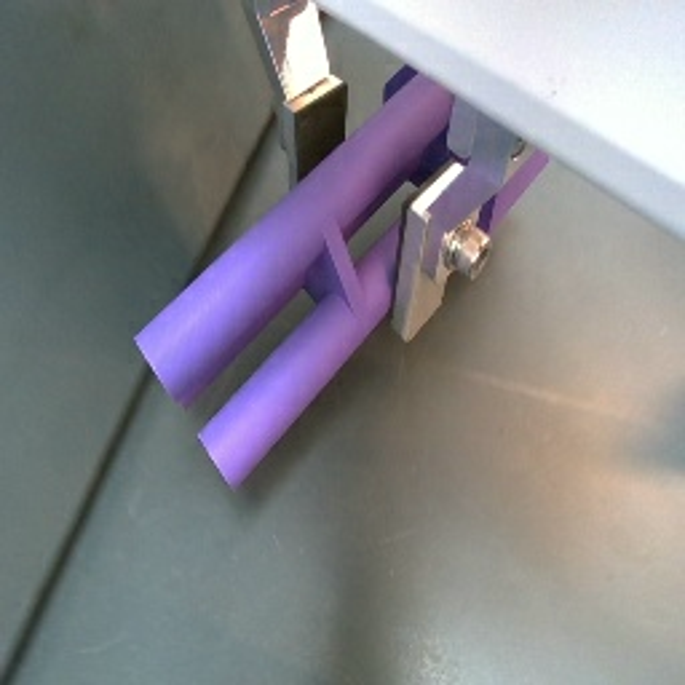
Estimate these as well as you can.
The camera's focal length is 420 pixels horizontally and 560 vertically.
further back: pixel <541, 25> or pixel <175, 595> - Pixel <175, 595>.
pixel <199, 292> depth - 4.6 inches.
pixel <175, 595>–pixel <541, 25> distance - 5.5 inches.
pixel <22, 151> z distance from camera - 5.3 inches.
